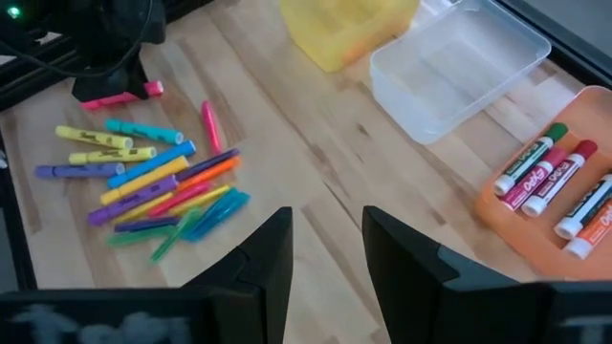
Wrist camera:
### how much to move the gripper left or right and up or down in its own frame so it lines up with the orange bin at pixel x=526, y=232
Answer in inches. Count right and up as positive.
[7.9, -4.0]

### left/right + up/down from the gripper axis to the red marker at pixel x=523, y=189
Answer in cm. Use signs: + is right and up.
[23.3, -8.6]

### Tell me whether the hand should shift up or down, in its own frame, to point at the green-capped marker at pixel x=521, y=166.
down

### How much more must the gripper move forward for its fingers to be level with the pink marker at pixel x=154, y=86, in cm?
38.2

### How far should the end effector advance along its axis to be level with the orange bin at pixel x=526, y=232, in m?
0.158

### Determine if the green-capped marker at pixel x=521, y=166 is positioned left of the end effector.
No

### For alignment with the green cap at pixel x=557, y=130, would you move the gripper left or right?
right

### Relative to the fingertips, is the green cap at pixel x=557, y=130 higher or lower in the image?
Higher

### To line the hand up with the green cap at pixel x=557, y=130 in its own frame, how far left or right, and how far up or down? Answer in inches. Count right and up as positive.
[11.5, -1.2]

